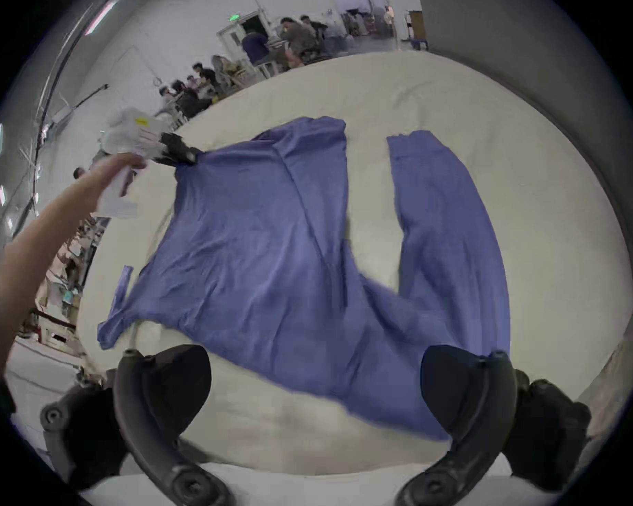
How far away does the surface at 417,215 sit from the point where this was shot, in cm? about 18.8 centimeters
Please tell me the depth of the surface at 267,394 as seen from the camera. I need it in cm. about 15.3 centimeters
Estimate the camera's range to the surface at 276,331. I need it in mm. about 176 millimeters
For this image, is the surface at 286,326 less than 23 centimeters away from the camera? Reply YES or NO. YES
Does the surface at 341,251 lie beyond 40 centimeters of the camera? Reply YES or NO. NO
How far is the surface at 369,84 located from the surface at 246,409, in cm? about 69.3 centimeters
